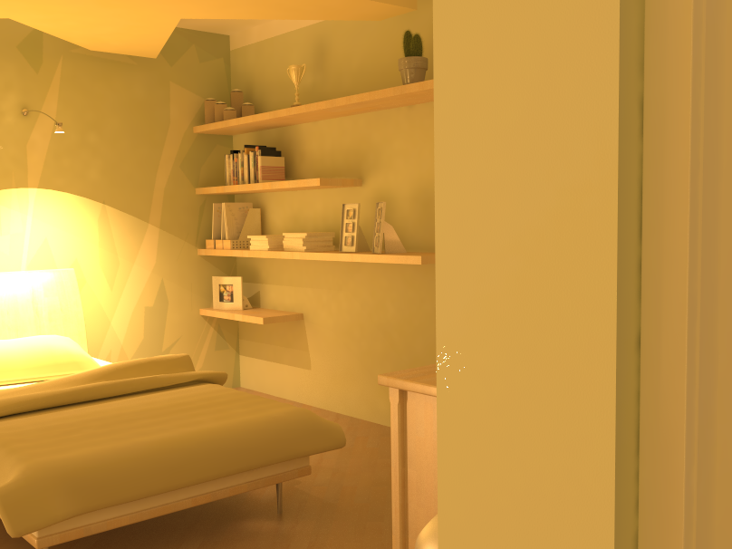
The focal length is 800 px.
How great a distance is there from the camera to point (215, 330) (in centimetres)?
544

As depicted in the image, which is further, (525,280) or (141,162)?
(141,162)

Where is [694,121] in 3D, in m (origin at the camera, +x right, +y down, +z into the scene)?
(0.44, -0.20, 1.08)

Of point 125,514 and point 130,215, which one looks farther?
point 130,215

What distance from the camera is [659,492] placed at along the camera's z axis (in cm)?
113

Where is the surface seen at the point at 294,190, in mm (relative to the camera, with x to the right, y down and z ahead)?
(-440, -518, 4974)

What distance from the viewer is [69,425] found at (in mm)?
2899

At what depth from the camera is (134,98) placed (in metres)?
5.00

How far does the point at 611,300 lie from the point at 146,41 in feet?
12.8

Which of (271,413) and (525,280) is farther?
(271,413)

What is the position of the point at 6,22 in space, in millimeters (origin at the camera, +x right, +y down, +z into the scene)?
(-2002, -1405, 4481)

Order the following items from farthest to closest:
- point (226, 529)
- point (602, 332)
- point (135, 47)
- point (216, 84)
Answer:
point (216, 84)
point (135, 47)
point (226, 529)
point (602, 332)

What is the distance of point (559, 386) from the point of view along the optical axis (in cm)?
118

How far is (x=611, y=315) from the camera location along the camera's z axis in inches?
43.6

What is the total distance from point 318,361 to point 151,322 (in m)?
1.13

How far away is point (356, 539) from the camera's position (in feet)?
9.46

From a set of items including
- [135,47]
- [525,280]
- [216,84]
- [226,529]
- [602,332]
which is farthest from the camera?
[216,84]

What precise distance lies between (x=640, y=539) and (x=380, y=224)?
9.94ft

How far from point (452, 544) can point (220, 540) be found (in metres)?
1.75

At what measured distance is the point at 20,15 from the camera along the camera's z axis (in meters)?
3.86

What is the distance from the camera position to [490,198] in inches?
49.5

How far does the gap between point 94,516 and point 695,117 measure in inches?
85.6

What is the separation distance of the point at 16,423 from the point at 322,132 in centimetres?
250
